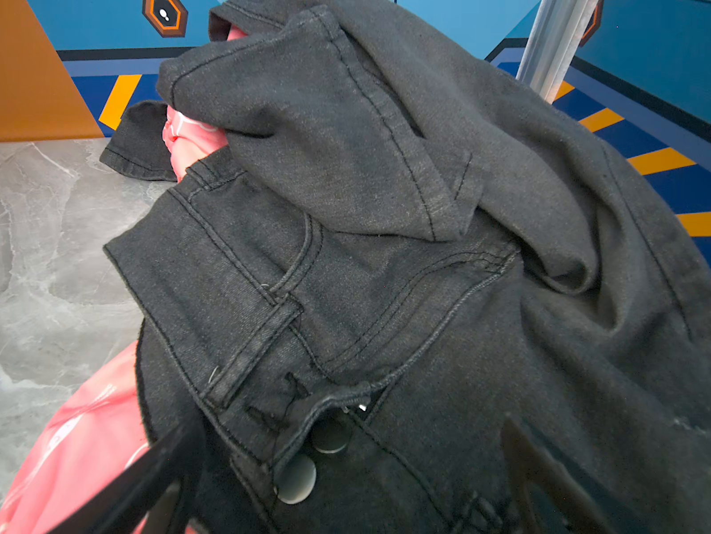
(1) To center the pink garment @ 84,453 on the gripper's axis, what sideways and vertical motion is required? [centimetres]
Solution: 11.7 left / 4.3 down
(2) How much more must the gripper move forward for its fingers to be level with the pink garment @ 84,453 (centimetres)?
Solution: 2.1
